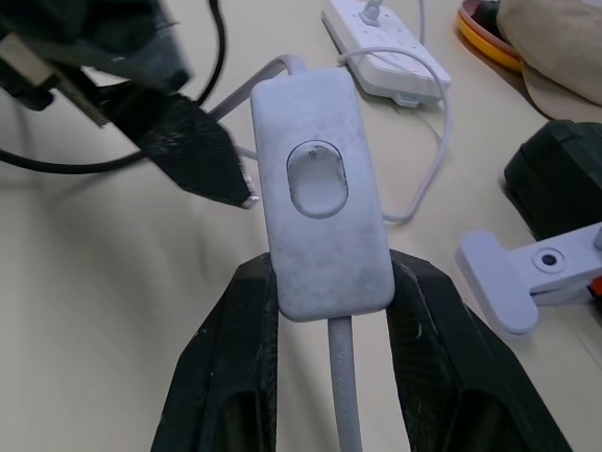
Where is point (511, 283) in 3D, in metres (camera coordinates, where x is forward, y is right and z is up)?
(0.245, 0.124, -0.034)

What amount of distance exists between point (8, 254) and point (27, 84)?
0.265ft

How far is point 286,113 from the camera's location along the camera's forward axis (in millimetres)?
92

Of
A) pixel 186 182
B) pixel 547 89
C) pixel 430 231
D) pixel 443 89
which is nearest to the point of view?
pixel 186 182

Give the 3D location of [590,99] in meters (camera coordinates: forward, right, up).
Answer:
(0.451, 0.313, 0.137)

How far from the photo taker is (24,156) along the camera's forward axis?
20.7 cm

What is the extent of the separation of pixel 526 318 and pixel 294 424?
5.77 inches

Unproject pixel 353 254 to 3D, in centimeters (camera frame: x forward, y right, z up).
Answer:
(8.4, 1.1, -0.6)

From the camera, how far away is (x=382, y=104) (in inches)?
14.30

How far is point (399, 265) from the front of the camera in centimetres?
8.4

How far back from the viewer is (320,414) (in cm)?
17.7

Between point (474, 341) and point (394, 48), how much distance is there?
0.352 meters

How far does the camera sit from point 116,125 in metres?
0.142

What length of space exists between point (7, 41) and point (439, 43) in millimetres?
496

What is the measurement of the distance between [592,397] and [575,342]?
3.3 centimetres

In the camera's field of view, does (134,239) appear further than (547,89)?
No

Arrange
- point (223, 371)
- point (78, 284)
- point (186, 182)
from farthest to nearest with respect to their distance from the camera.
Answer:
1. point (78, 284)
2. point (186, 182)
3. point (223, 371)

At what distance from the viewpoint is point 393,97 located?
363 millimetres

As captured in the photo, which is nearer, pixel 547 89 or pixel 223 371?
pixel 223 371

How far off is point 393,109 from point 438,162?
69mm

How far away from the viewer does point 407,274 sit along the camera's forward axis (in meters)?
0.080

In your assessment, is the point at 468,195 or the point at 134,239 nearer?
the point at 134,239

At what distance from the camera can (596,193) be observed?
267 millimetres
